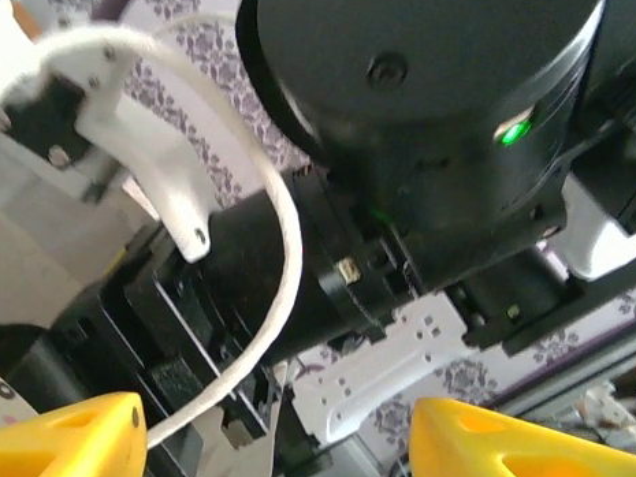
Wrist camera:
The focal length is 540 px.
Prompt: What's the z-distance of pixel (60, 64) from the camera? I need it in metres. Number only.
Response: 0.144

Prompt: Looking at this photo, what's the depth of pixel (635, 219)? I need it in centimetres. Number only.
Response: 16.2

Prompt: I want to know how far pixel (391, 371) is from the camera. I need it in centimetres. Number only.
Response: 45.2

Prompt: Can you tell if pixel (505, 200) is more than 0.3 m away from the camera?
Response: No

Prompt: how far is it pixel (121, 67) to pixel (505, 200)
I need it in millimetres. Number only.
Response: 104

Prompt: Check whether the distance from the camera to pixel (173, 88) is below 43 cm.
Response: No

